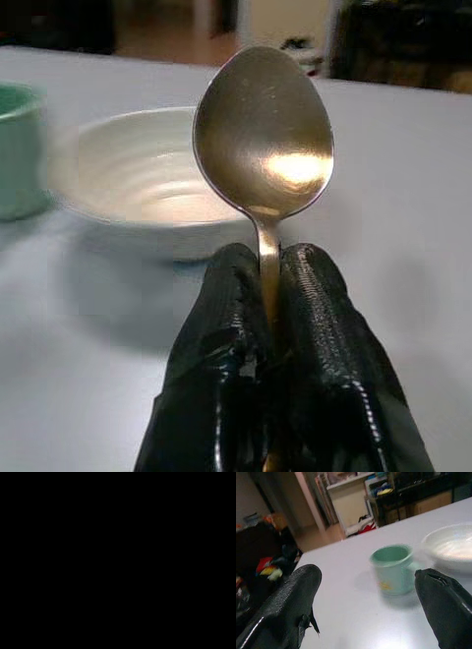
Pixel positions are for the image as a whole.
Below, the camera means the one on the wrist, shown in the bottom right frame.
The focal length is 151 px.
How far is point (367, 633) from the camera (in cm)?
26.7
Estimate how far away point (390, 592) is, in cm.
31.0
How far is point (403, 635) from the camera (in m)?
0.245
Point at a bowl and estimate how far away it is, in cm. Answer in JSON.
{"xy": [452, 547], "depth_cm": 36.2}
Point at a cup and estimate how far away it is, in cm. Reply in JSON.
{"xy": [392, 568], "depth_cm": 28.1}
